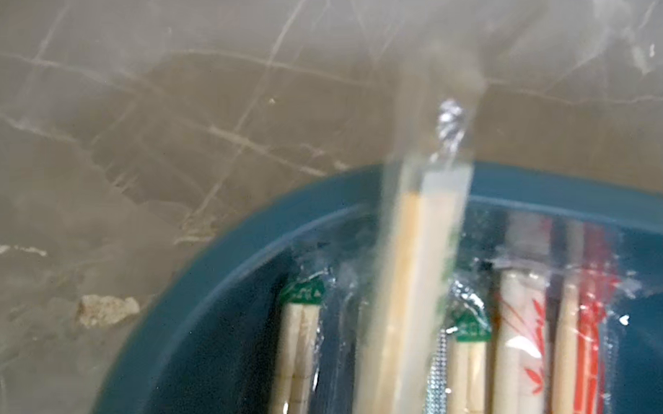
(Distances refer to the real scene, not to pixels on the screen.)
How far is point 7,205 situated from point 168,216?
40 millimetres

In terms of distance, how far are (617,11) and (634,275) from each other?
0.075m

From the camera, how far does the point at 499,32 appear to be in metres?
0.140

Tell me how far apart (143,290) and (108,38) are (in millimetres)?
62

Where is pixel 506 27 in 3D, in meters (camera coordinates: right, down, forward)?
(0.048, -0.046, 0.140)

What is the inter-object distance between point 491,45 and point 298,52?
0.054 meters

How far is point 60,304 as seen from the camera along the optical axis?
11.9 cm

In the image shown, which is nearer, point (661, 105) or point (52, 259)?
point (52, 259)

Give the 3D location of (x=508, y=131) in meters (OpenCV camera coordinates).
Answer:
(0.048, -0.019, 0.138)

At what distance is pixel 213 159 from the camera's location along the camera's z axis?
4.99 inches

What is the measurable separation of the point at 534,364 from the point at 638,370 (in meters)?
0.035

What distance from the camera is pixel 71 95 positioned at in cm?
12.3

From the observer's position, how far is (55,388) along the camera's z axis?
117 millimetres

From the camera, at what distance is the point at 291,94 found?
13.1 centimetres

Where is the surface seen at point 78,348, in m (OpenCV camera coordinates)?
(-0.065, 0.034, 0.119)

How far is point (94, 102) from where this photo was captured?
0.407 feet

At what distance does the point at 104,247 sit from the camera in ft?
0.398

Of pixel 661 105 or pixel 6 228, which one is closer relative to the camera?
pixel 6 228

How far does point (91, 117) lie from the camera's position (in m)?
0.124

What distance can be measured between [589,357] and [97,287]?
0.406ft
